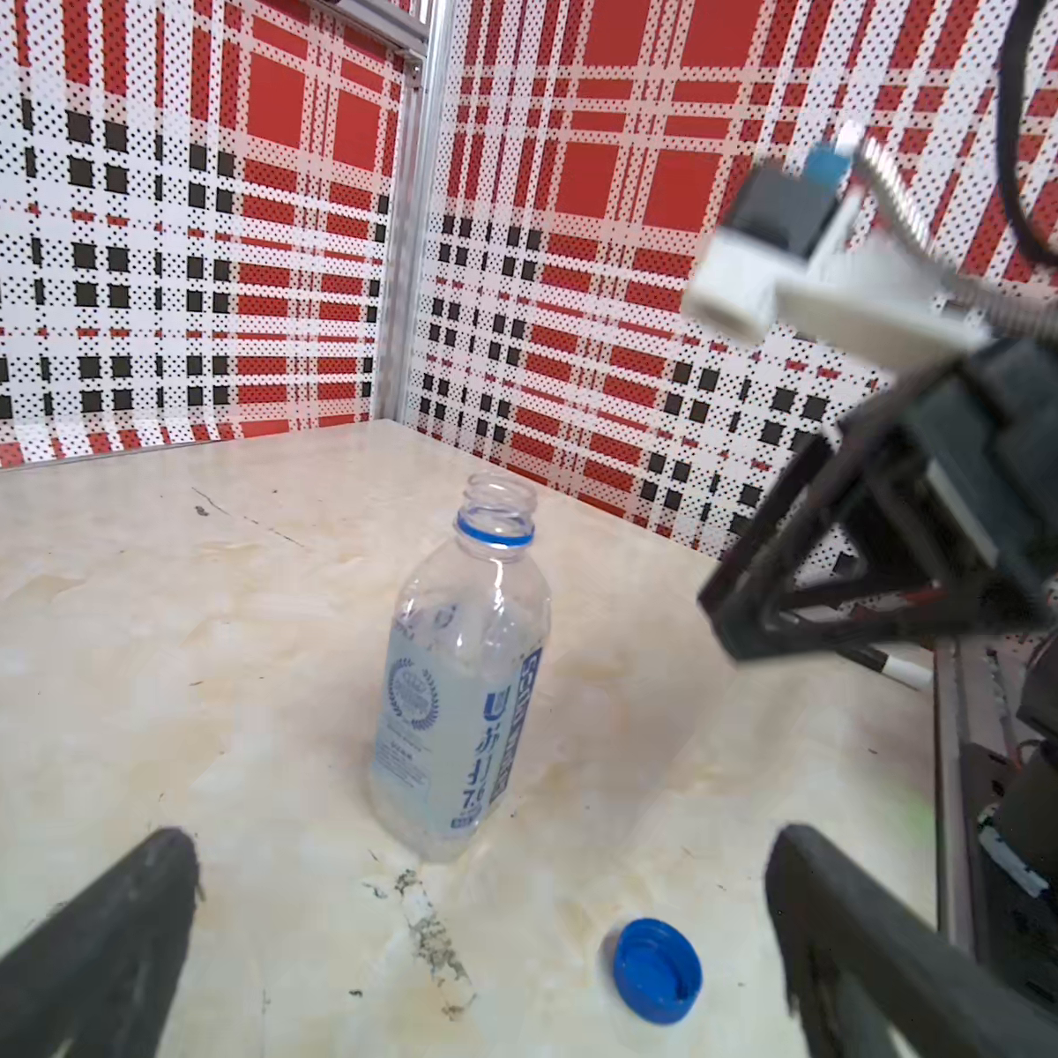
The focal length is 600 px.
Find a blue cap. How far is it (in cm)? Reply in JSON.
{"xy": [659, 975], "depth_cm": 23.7}
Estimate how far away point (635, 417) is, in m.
0.71
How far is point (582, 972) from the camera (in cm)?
23.3
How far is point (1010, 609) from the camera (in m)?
0.15
